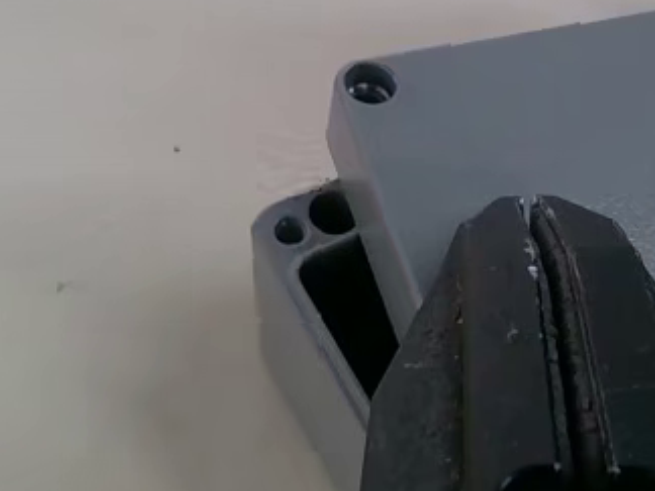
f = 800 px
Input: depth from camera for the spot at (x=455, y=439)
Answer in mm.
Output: 62
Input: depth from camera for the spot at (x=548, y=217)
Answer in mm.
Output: 89
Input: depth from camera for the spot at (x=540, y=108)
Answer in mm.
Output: 112
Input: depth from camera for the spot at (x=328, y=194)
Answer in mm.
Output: 119
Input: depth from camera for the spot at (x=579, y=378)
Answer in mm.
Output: 64
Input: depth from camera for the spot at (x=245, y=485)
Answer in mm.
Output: 137
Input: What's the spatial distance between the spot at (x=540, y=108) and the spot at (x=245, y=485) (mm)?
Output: 77
